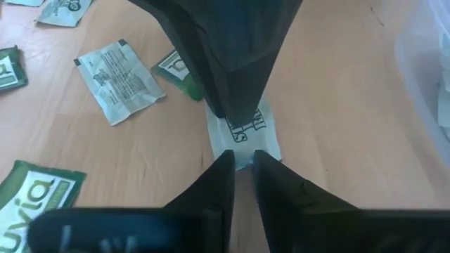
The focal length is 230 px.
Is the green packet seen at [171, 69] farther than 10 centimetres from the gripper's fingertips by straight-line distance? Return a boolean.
false
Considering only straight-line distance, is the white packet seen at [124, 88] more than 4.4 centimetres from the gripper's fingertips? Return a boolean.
true
